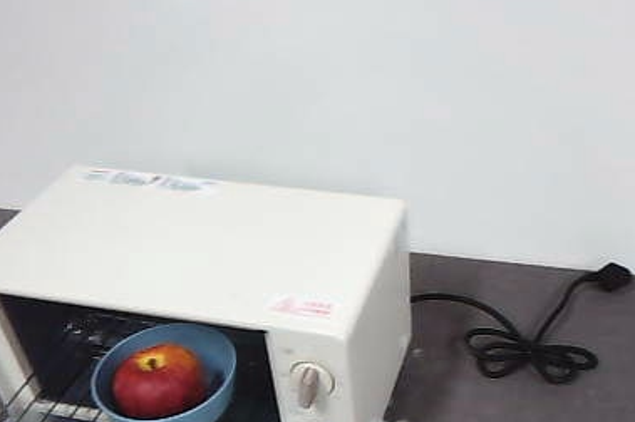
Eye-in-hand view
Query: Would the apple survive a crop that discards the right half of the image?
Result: yes
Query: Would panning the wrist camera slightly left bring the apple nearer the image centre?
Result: yes
